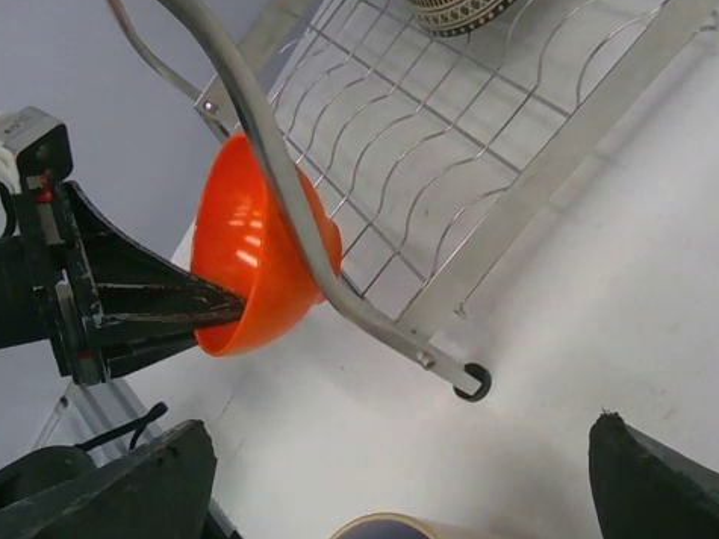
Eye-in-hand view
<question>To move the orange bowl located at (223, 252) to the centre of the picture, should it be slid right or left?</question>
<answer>right</answer>
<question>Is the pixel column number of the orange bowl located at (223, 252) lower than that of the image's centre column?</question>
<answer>yes</answer>
